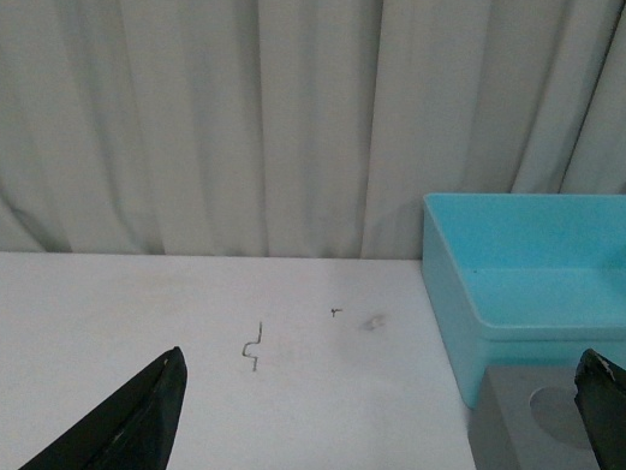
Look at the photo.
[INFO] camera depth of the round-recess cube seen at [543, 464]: 27.2 cm
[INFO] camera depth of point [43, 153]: 54.3 cm
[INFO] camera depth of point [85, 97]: 50.9 cm
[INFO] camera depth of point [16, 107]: 52.9 cm
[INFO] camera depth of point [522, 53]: 48.4 cm
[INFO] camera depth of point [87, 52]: 49.1 cm
